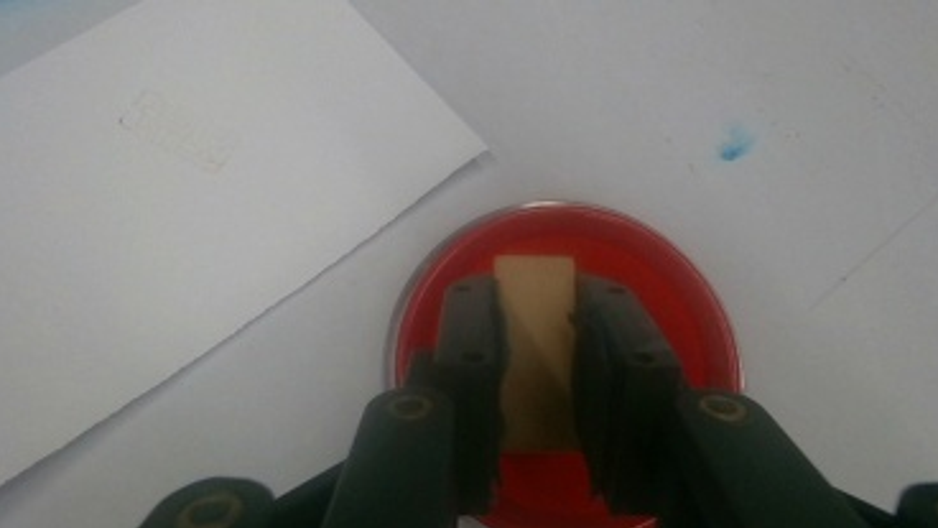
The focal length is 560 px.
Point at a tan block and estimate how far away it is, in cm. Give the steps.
Location: (536, 350)
Opposite edges: (535, 255), (537, 452)
Apparent size = √((537 − 535)² + (452 − 255)²) = 197 px
True size ≈ 3.4 cm
Depth = focal length × true size / apparent size = 560 × 3.4 / 197 = 9.7 cm
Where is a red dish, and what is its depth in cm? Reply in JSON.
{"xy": [689, 317], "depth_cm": 12.5}
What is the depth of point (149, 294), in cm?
13.2
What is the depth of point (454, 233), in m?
0.133
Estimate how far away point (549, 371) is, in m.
0.095
